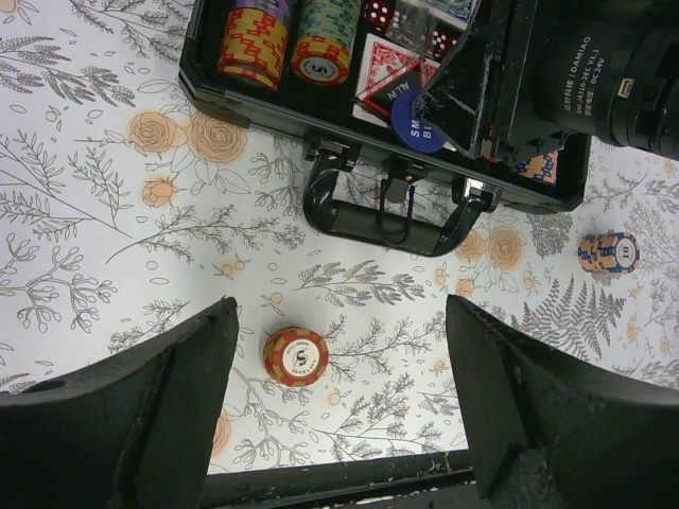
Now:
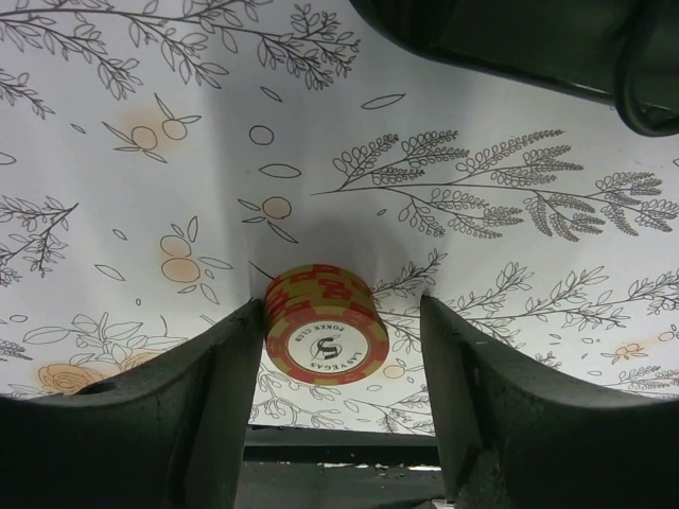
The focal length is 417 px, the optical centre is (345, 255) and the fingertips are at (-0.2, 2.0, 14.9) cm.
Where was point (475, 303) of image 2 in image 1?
[364, 343]
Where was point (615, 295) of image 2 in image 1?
[419, 331]
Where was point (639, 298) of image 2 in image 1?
[429, 332]
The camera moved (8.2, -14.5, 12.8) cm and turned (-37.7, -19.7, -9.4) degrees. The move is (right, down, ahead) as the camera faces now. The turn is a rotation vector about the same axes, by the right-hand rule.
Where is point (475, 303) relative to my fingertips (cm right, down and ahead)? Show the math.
Match in image 1: (364, 343)
Lens distortion: small
Without the rotation = (364, 343) rotated by (37.7, 19.7, 9.4) degrees = (538, 64)
Disparity in y = 64 − 303 = -239 px
Pixels from centre = 64 − 255 = -191 px
Depth = (focal length × move down − pixels from centre × move ahead) ÷ disparity = (417 × (-14.5) − (-191) × 12.8) ÷ (-239) = (-6046.5 − (-2444.8)) ÷ (-239) = -3601.7 ÷ (-239) = 15.1 cm
Right of the camera = (x − centre x) × depth ÷ focal length = (475 − 345) × 15.1 ÷ 417 = 4.7 cm
Down from the camera = (y − centre y) × depth ÷ focal length = (303 − 255) × 15.1 ÷ 417 = 1.7 cm
From the fingertips = (right, down, depth) − fingertips = (4.7, 1.7, 15.1) − (-0.2, 2.0, 14.9) = (4.9, -0.3, 0.2) cm
Between the fingers? maybe
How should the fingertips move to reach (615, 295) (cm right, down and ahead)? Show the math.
Match in image 1: (419, 331)
Lens distortion: small
Without the rotation = (419, 331) rotated by (37.7, 19.7, 9.4) degrees = (615, 57)
Disparity in y = 57 − 295 = -238 px
Pixels from centre = 57 − 255 = -198 px
Depth = (focal length × move down − pixels from centre × move ahead) ÷ disparity = (417 × (-14.5) − (-198) × 12.8) ÷ (-238) = (-6046.5 − (-2534.4)) ÷ (-238) = -3512.1 ÷ (-238) = 14.8 cm
Right of the camera = (x − centre x) × depth ÷ focal length = (615 − 345) × 14.8 ÷ 417 = 9.6 cm
Down from the camera = (y − centre y) × depth ÷ focal length = (295 − 255) × 14.8 ÷ 417 = 1.4 cm
From the fingertips = (right, down, depth) − fingertips = (9.6, 1.4, 14.8) − (-0.2, 2.0, 14.9) = (9.8, -0.6, -0.1) cm
Between the fingers? no
